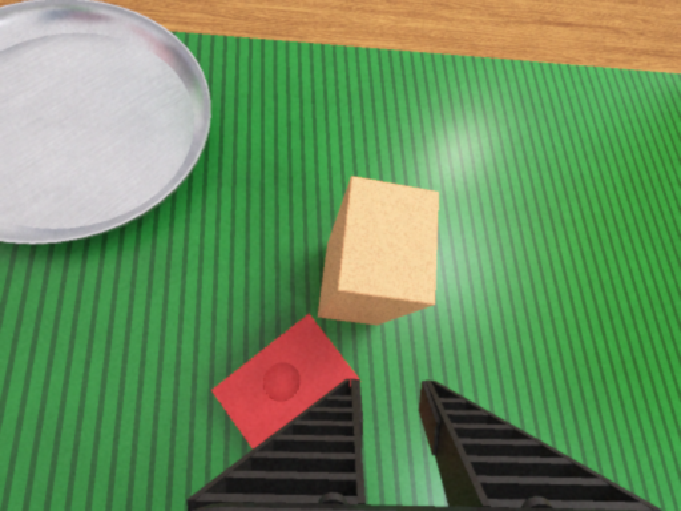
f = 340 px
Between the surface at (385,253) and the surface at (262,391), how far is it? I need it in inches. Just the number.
6.6
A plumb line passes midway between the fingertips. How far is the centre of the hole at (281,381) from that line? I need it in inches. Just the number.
1.5
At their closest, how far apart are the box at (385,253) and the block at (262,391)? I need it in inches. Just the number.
0.3
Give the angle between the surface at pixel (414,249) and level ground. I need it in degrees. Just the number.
0
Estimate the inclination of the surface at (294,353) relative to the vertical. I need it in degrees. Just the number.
90
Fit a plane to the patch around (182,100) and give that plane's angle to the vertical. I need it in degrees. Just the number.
89
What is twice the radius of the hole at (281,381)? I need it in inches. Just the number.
1.2
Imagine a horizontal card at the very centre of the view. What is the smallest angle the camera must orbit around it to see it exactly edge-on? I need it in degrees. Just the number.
71
